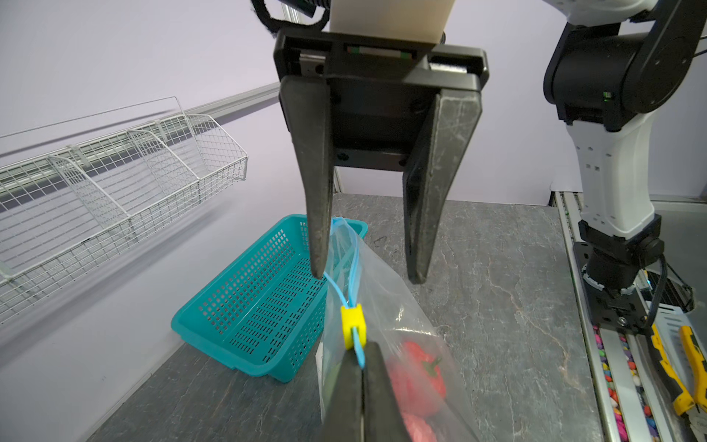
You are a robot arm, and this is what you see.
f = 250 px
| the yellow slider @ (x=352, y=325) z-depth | 0.086 m |
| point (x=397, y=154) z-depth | 0.152 m |
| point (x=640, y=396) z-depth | 0.323 m |
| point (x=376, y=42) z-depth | 0.112 m |
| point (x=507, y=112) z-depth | 0.647 m |
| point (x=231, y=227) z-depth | 0.663 m |
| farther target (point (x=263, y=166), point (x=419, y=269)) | Point (x=263, y=166) |
